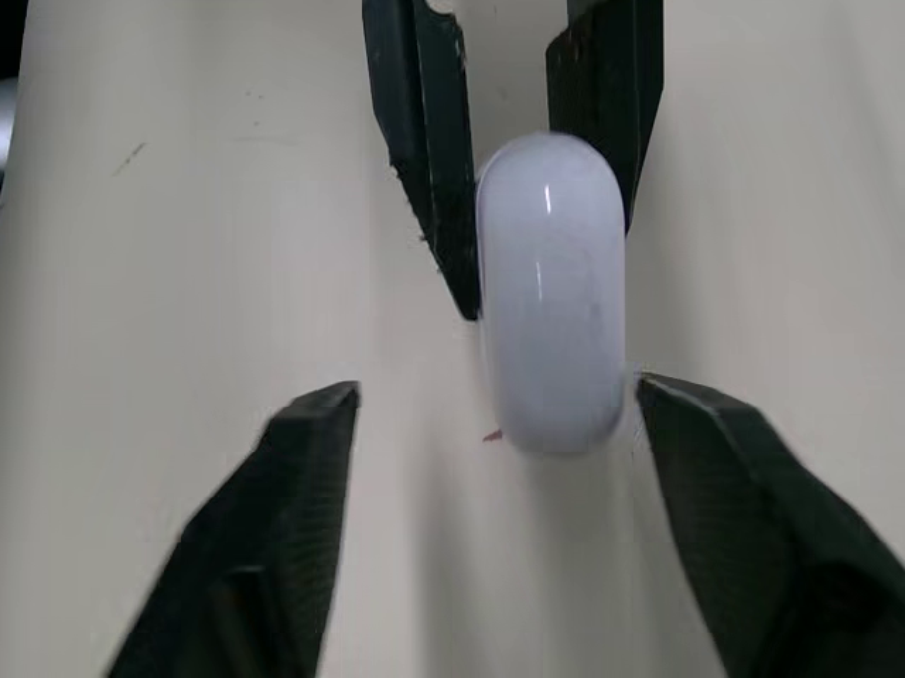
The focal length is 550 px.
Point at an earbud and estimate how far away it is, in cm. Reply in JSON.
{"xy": [552, 218], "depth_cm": 8.2}
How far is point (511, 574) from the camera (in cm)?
15.7
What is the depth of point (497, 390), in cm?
8.9
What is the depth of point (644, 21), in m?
0.091
